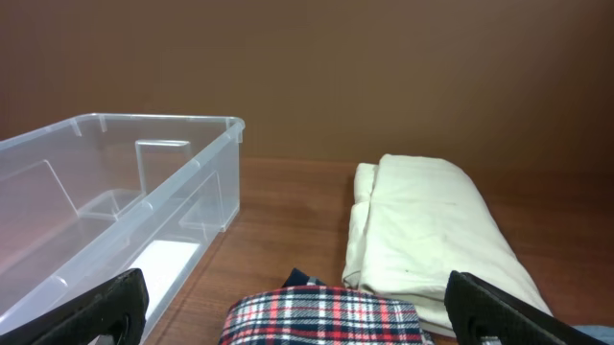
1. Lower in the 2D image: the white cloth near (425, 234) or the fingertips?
the fingertips
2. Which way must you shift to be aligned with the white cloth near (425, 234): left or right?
right
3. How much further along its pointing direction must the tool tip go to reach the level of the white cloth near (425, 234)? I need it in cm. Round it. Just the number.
22
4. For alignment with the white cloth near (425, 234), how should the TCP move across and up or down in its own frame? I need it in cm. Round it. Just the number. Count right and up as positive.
[14, -14]
